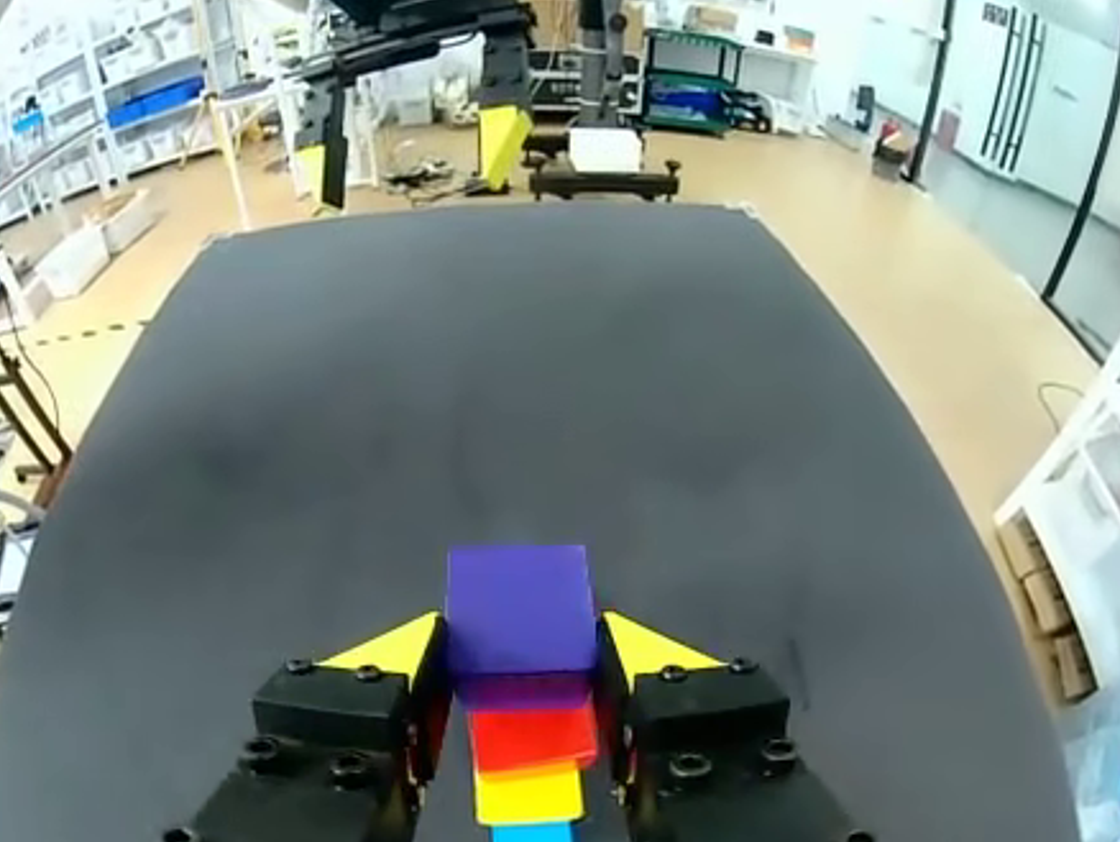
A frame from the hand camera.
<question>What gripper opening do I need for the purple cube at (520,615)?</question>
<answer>2.9 cm or so.</answer>
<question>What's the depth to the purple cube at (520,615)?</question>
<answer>Estimated at 10.2 cm.</answer>
